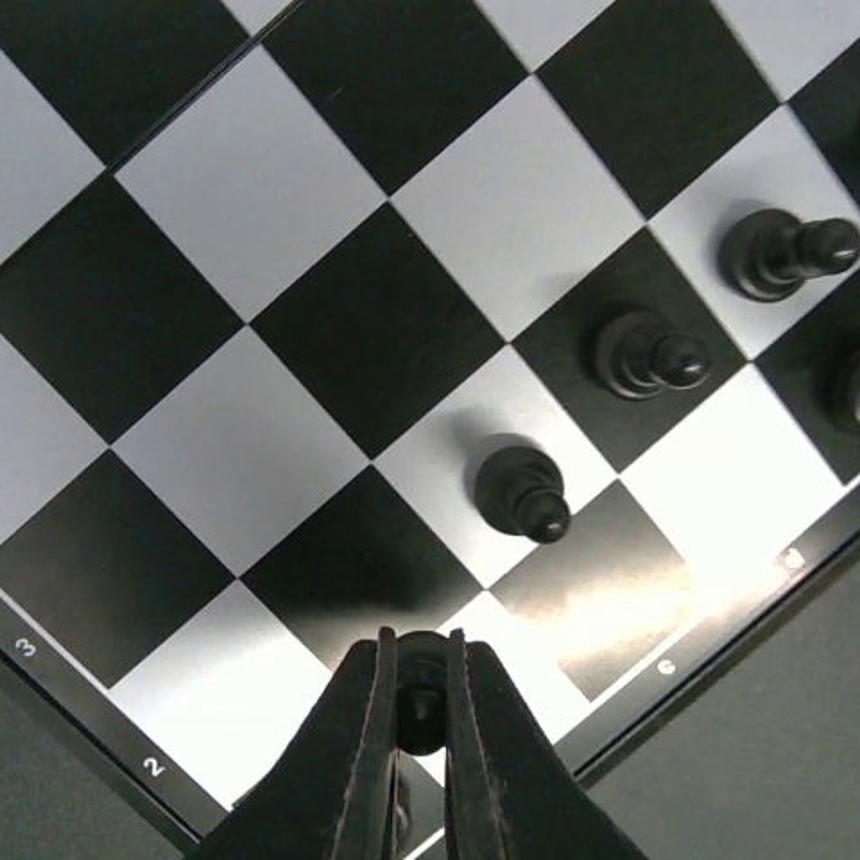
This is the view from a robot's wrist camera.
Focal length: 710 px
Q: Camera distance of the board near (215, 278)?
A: The board near (215, 278) sits about 0.116 metres away.
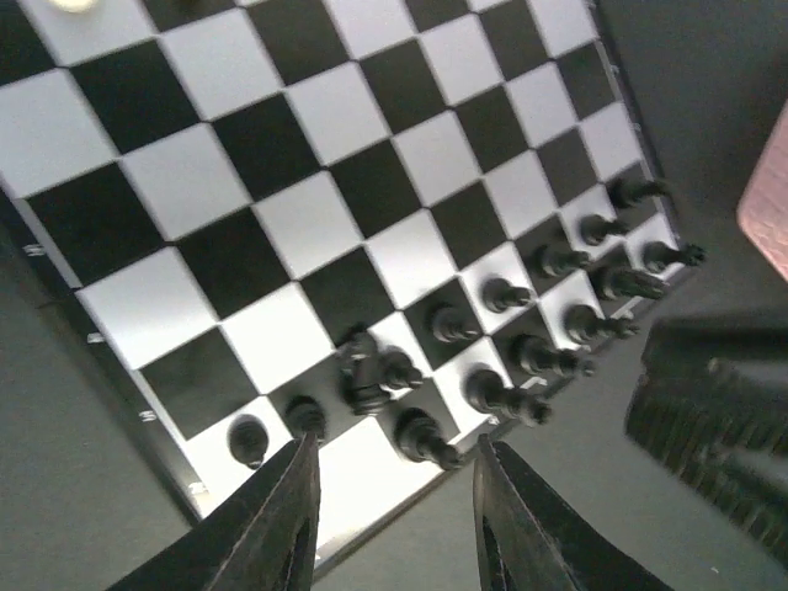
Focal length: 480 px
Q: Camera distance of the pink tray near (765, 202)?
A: The pink tray near (765, 202) sits about 0.294 metres away.
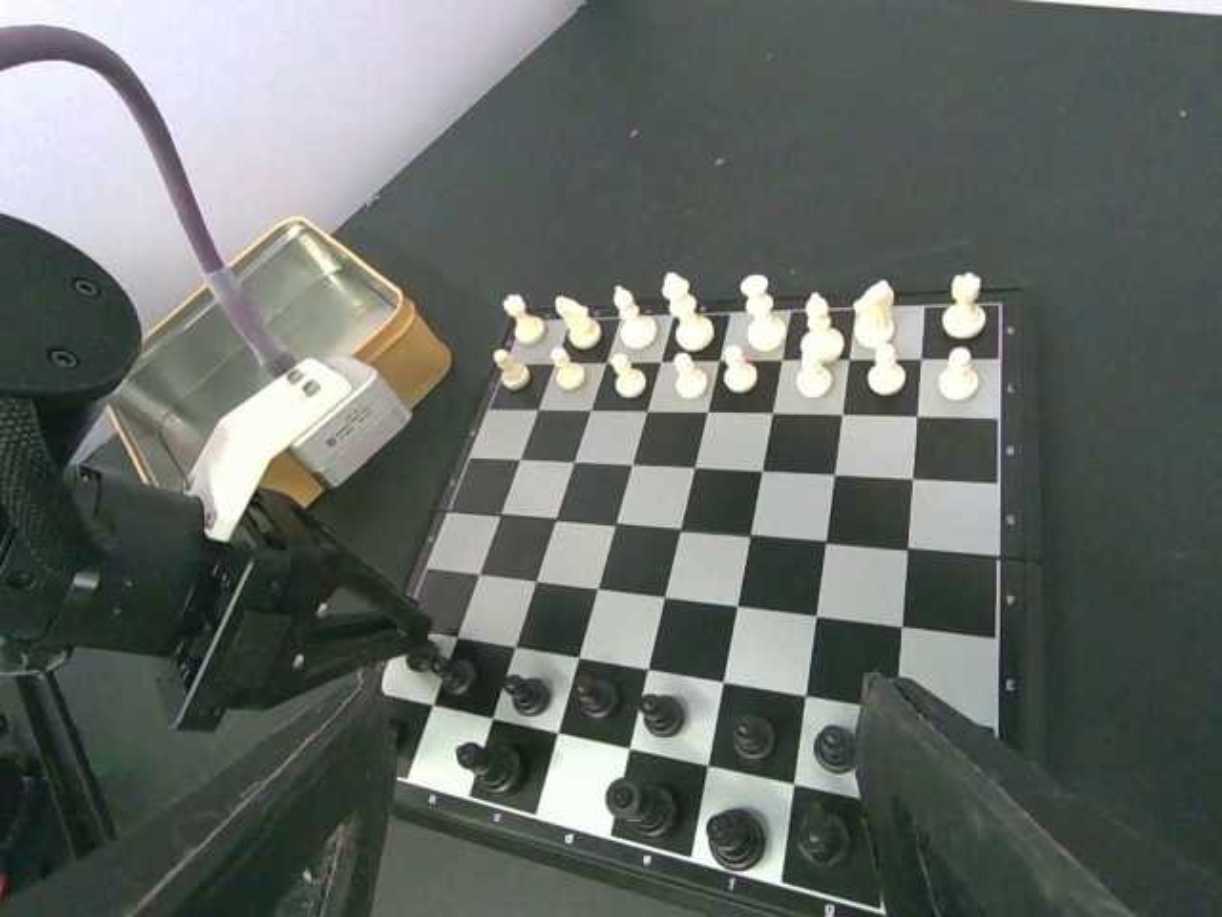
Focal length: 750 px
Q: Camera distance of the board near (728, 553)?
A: The board near (728, 553) sits about 0.319 metres away.
